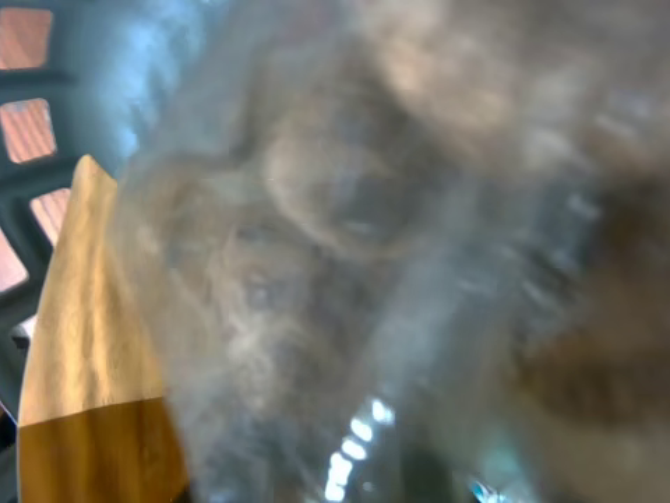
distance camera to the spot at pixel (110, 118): 5.5 inches
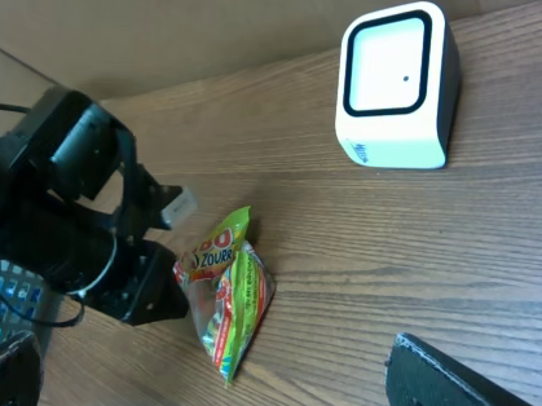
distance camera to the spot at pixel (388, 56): 14.6 inches
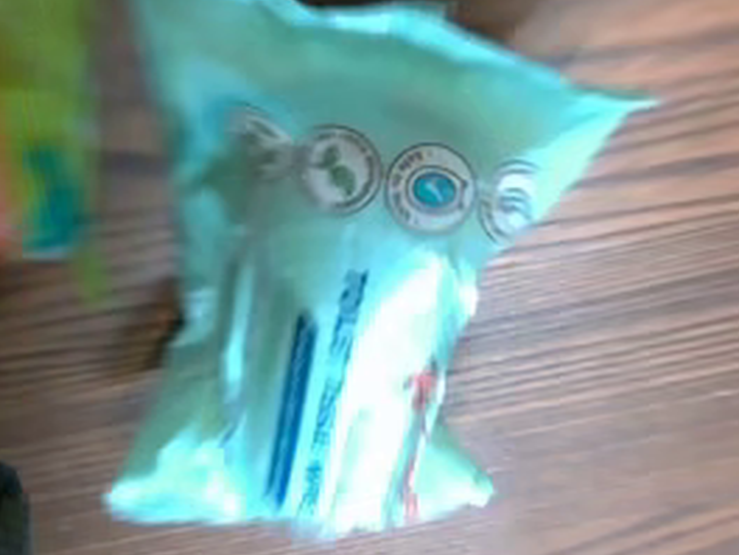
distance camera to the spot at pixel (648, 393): 9.4 inches
